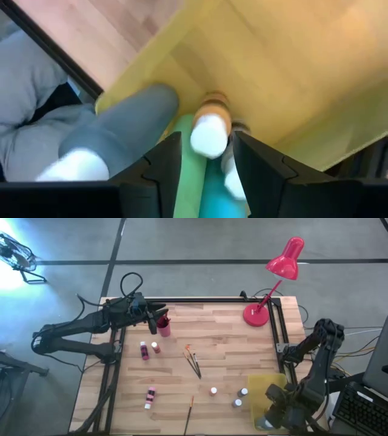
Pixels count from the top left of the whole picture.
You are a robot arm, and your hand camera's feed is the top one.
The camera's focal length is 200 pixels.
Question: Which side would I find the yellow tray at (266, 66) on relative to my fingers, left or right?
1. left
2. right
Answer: 2

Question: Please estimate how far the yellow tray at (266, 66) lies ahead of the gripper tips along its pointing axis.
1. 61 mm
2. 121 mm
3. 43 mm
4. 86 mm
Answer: 2

